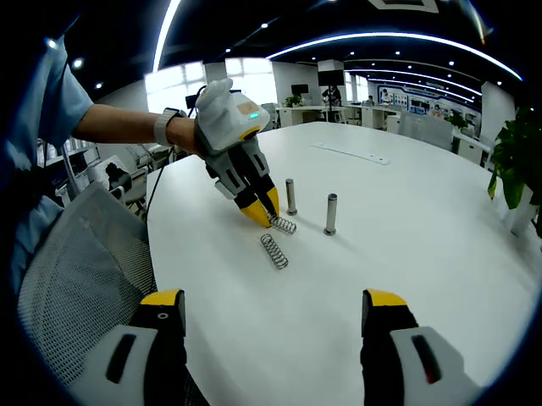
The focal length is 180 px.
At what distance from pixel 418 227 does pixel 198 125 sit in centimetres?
34.8

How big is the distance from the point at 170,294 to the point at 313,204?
0.266m

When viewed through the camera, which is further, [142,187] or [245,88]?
[245,88]

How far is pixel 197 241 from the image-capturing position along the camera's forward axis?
10.28 inches

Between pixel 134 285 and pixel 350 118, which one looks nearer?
pixel 134 285

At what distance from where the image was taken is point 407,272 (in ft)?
0.536

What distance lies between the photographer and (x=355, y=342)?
0.117 meters

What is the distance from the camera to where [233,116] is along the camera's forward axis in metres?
0.163

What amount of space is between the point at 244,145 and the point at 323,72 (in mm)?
3640

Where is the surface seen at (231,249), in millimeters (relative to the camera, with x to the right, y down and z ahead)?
(-60, 56, 242)

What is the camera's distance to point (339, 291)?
0.168m

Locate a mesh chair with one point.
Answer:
(77, 280)

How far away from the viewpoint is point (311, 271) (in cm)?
19.7

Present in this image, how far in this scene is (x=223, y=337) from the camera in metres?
0.137

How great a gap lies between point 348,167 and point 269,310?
1.303 ft

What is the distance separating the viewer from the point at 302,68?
4818 millimetres

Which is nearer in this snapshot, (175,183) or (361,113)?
(175,183)

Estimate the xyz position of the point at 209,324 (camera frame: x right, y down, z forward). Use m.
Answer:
(-0.068, 0.120, 0.149)
